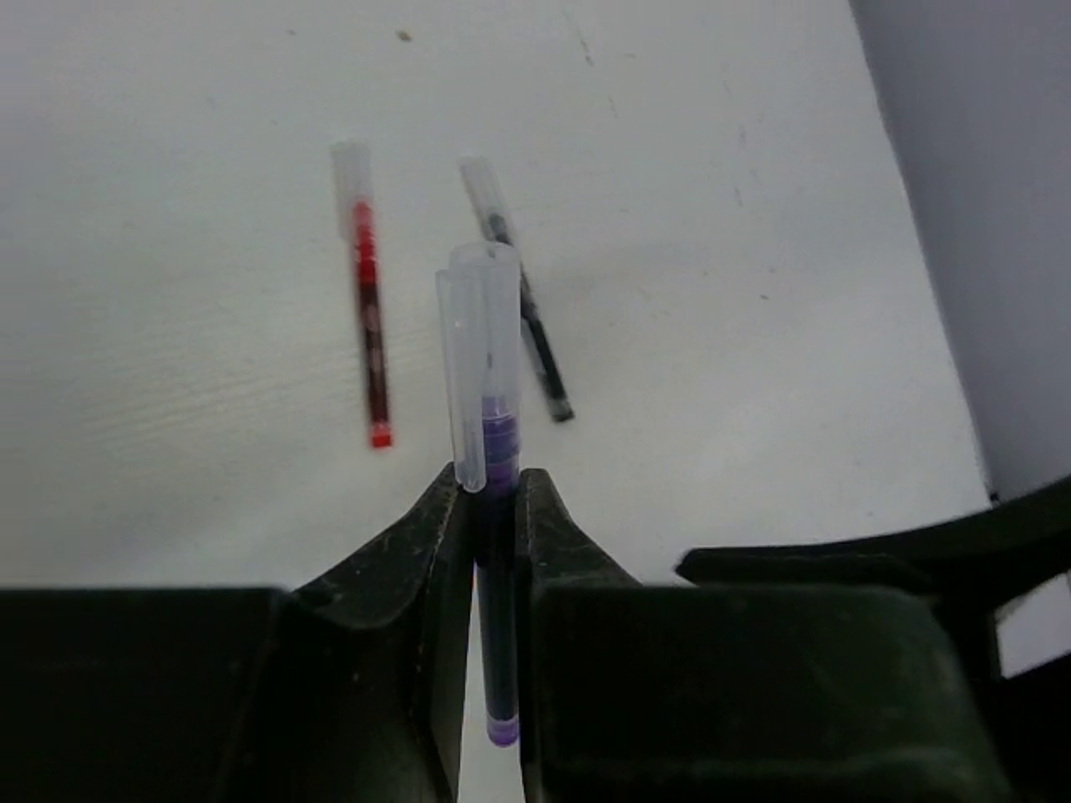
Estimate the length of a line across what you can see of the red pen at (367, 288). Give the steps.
Physical size ≈ 14.3 cm
Endpoints: (349, 143), (387, 445)
Apparent size = √((387 - 349)² + (445 - 143)²) = 304 px
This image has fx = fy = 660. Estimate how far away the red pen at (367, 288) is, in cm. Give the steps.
Distance from the camera = focal length · physical size / apparent size = 660 · 14.3 / 304 = 31.0 cm
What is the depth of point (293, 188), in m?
0.293
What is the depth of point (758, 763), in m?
0.029
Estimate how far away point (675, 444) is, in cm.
38.3
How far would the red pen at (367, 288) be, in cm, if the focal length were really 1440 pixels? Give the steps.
Distance from the camera = focal length · physical size / apparent size = 1440 · 14.3 / 304 = 67.7 cm
